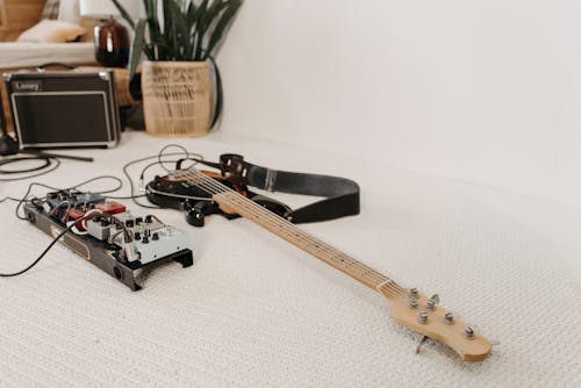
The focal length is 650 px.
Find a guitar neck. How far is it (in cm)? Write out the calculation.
Position in the image: (302, 238)
Endpoints: (216, 194), (386, 285)
Size in pixels = √((386 − 216)² + (285 − 194)²) = 193 px
Real size ≈ 49.2 cm
Distance from the camera = focal length × real size ÷ size in pixels = 650 × 49.2 ÷ 193 = 165.7 cm
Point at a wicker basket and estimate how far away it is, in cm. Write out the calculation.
Position in the image: (177, 98)
Endpoints: (167, 62), (187, 135)
Size in pixels = √((187 − 167)² + (135 − 62)²) = 76 px
Real size ≈ 34.7 cm
Distance from the camera = focal length × real size ÷ size in pixels = 650 × 34.7 ÷ 76 = 296.8 cm
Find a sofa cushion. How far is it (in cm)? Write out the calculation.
Position in the image: (52, 33)
Endpoints: (19, 36), (86, 30)
Size in pixels = √((86 − 19)² + (36 − 30)²) = 67 px
Real size ≈ 35.2 cm
Distance from the camera = focal length × real size ÷ size in pixels = 650 × 35.2 ÷ 67 = 341.5 cm
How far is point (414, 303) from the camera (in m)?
1.415
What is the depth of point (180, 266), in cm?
168.7
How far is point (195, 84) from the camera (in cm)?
296.6
